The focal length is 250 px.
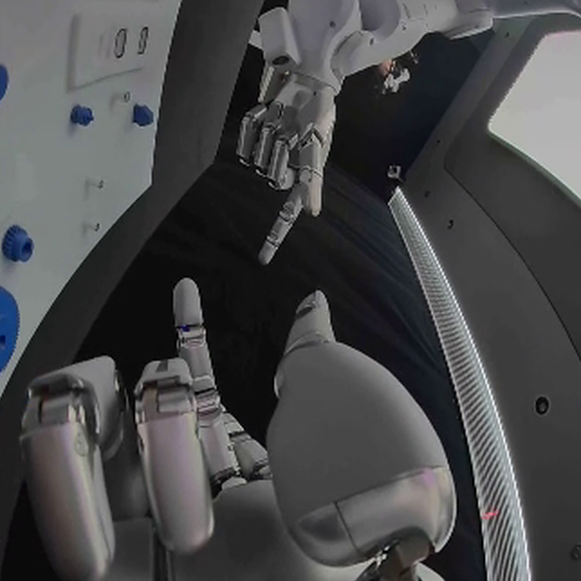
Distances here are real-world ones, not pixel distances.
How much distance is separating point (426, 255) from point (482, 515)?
1.51m

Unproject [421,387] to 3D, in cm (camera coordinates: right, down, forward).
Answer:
(59.9, 33.5, 96.6)

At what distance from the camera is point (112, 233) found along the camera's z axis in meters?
0.29

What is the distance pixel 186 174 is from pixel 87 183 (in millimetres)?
368

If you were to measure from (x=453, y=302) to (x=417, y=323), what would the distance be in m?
0.36

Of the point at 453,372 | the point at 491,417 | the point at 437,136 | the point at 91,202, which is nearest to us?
the point at 91,202

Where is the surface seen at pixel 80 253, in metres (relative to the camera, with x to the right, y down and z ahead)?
(-0.241, -0.044, 0.218)

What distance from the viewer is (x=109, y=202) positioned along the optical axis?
9.92 inches

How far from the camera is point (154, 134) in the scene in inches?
11.92

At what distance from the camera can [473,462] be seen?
85.1cm

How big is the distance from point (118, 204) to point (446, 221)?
2.21 m

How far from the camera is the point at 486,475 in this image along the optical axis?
0.78 metres

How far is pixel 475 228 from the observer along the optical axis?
1.50 metres

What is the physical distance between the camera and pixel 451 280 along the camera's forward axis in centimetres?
151.2

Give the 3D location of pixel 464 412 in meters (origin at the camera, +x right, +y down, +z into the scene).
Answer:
(0.934, 0.485, 1.018)

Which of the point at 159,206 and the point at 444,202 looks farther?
the point at 444,202

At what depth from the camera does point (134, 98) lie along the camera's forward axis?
0.22m

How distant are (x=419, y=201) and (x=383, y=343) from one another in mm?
1815

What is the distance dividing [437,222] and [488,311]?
92.3 centimetres

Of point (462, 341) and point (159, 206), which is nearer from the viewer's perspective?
point (159, 206)

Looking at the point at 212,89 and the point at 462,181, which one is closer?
the point at 212,89

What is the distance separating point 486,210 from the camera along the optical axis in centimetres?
145.2

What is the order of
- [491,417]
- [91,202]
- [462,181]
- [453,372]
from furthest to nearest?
[462,181]
[453,372]
[491,417]
[91,202]
